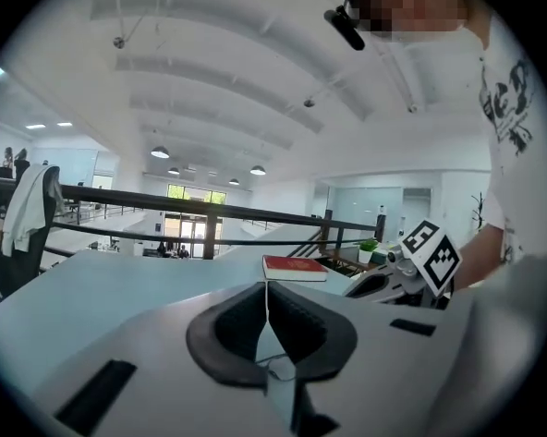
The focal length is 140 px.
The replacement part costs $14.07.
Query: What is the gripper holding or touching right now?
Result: Nothing clearly visible
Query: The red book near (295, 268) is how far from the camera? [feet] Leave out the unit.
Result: 1.9
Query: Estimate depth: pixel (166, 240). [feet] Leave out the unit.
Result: 2.4
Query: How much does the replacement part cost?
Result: $14.07
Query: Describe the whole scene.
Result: A gripper with dark jaws points across a pale table in a bright, white room with a curved ceiling and hanging lamps. A red book lies on the table ahead, and a person in a patterned white top stands at the right beside a device carrying black-and-white square markers. Behind the table there is a dark railing, with a lower area and bright windows beyond it.
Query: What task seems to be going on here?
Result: Someone seems to be using hand-held grippers to handle things on a table.
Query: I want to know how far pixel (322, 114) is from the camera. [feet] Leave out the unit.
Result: 10.4
